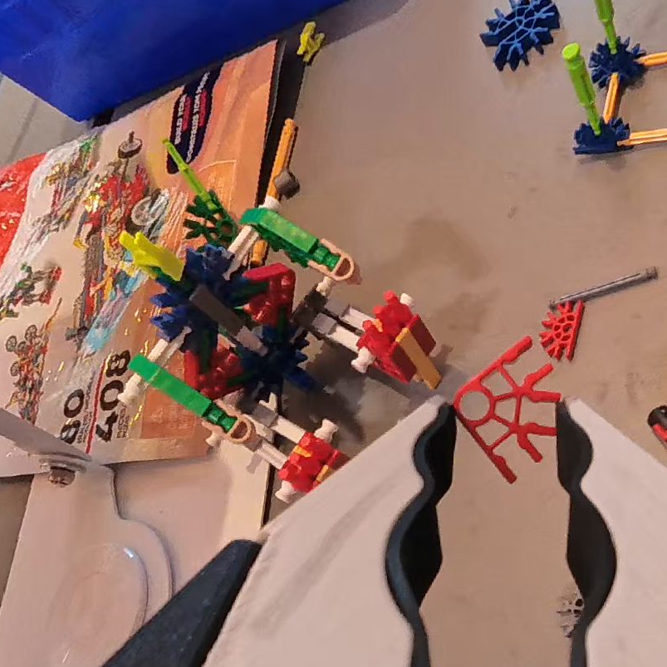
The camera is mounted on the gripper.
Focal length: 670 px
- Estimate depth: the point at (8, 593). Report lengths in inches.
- 14.7 inches
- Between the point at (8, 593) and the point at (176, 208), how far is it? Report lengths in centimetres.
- 21.7 centimetres
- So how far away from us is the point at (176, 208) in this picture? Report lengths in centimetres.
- 41.4 centimetres
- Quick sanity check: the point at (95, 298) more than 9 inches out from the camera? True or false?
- true
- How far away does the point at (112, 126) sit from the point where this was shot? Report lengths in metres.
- 0.513 metres
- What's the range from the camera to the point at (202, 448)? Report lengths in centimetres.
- 32.4 centimetres
